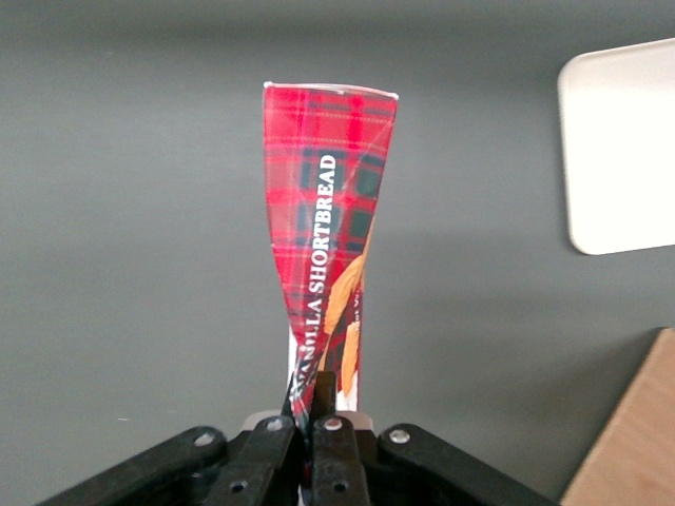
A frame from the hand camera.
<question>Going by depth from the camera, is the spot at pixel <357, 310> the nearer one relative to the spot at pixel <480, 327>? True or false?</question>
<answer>true</answer>
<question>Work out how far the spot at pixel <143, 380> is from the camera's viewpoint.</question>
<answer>63.5 cm</answer>
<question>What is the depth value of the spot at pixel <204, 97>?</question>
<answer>56.6 cm</answer>
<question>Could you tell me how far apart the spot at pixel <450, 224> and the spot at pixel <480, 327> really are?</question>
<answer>15.7 cm</answer>
